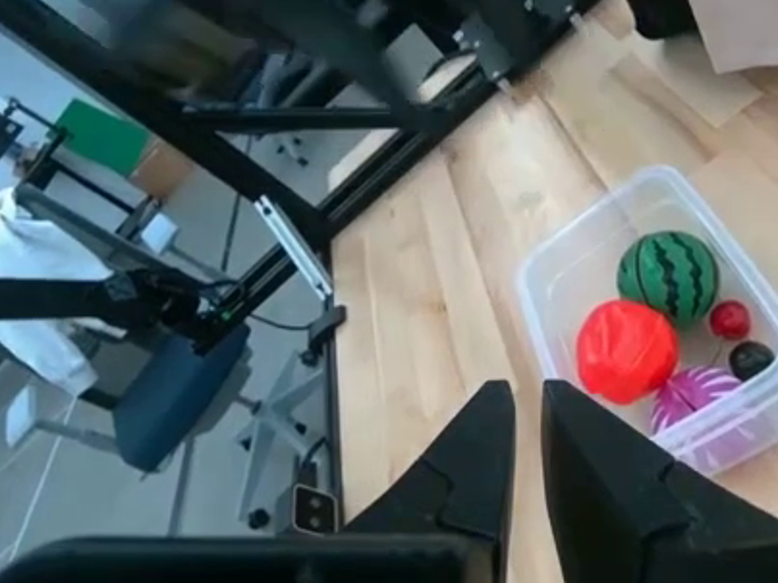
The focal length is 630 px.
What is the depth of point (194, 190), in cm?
452.6
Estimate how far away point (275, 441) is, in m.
2.103
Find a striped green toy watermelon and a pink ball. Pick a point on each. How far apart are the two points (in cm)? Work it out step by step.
Striped green toy watermelon: at (668, 267), depth ≈ 36.6 cm
Pink ball: at (699, 383), depth ≈ 33.6 cm
Gap across the image ≈ 6.4 cm
Depth gap = 36.6 − 33.6 = 3.0 cm
Distance = √(gap across the image² + depth gap²) = √(6.4² + 3.0²) = 7.1 cm
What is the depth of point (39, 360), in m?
1.757
